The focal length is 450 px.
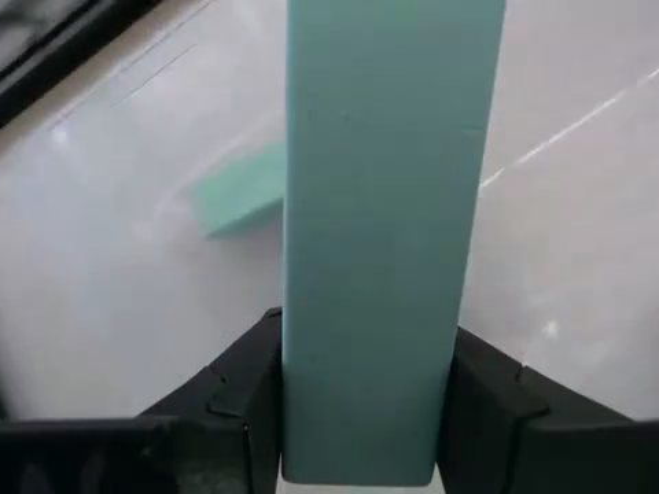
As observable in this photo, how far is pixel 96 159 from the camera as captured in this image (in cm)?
26.5

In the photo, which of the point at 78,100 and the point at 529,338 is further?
the point at 78,100

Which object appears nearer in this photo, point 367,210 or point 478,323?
point 367,210

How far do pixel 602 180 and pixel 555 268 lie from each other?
4.7 centimetres

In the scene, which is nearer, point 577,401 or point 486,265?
point 577,401

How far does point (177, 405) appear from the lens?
0.198ft

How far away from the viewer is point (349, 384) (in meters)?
0.081

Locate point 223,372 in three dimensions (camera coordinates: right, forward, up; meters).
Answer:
(-0.017, 0.071, -0.020)

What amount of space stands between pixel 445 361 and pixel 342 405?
2.0 cm

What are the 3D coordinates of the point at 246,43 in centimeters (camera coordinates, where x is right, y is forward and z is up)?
(-4.9, 25.7, 11.9)

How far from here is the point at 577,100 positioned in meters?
0.222

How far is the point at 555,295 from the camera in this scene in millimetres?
214

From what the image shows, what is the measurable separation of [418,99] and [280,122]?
190mm

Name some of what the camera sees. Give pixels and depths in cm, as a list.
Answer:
- long teal block [383,206]: 7.2 cm

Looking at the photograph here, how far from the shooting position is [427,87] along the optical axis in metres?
0.067

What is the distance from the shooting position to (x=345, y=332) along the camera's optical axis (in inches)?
3.06

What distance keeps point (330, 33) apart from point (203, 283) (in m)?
0.198

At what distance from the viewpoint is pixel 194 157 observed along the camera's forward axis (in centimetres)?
25.3
